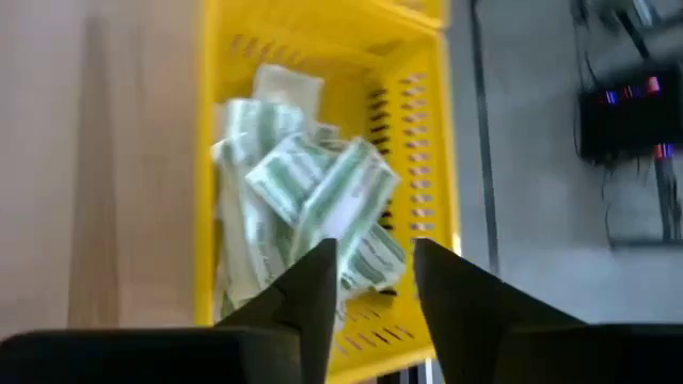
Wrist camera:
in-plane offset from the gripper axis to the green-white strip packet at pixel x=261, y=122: left by 4.5 cm, up by 3.4 cm
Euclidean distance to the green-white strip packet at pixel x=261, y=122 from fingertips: 7.1 cm
